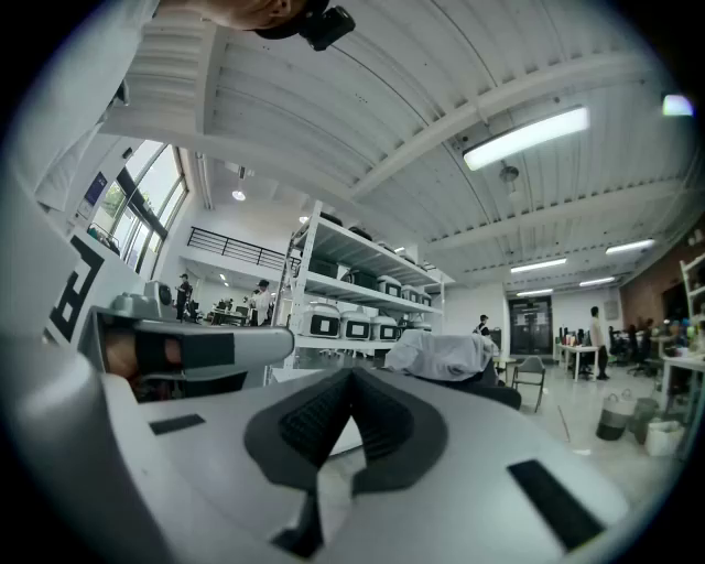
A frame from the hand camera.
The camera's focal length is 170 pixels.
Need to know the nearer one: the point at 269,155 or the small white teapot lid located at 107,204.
Can't see any small white teapot lid
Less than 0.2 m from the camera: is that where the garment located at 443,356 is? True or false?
False
